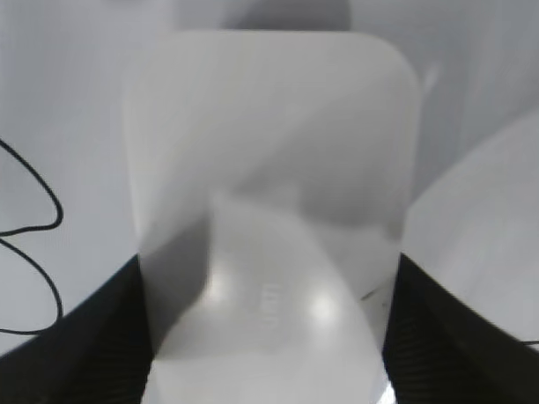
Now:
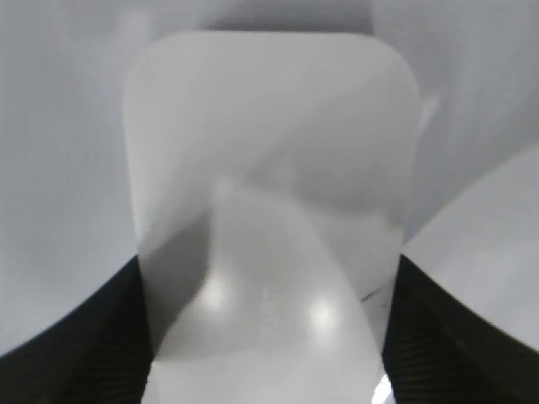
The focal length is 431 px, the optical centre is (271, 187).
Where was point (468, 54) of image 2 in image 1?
out of view
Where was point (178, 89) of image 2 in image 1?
out of view
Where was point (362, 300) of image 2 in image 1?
moved
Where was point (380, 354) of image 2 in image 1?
moved
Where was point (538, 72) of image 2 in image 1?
out of view
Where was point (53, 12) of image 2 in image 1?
out of view
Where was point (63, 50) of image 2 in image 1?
out of view
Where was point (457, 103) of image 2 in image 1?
out of view
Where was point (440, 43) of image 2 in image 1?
out of view
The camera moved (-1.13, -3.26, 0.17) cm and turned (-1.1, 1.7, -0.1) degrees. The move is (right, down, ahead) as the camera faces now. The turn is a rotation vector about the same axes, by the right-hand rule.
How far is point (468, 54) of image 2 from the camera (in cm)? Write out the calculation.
Match in image 1: out of view, so can't triangulate
Depth ~ 10.3 cm
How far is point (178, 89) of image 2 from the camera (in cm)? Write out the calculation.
Match in image 1: out of view, so can't triangulate
Depth ~ 8.6 cm
